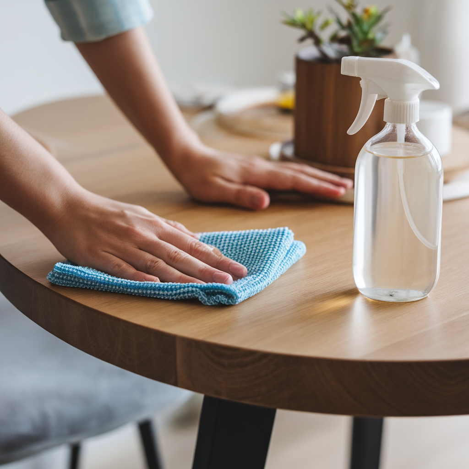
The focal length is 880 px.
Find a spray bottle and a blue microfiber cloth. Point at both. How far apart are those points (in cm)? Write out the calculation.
Spray bottle: at (395, 186), depth ≈ 75.9 cm
Blue microfiber cloth: at (231, 244), depth ≈ 86.3 cm
Offset in the image plane ≈ 15.1 cm
Depth offset = 86.3 − 75.9 = 10.4 cm
Straight-line distance = √(offset in the image plane² + depth offset²) = √(15.1² + 10.4²) = 18.3 cm
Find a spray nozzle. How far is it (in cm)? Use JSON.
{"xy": [389, 87], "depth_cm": 72.9}
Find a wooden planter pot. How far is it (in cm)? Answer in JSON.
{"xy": [329, 115], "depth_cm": 104.6}
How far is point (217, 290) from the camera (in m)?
0.77
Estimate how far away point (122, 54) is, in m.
1.08
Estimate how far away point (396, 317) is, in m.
0.76
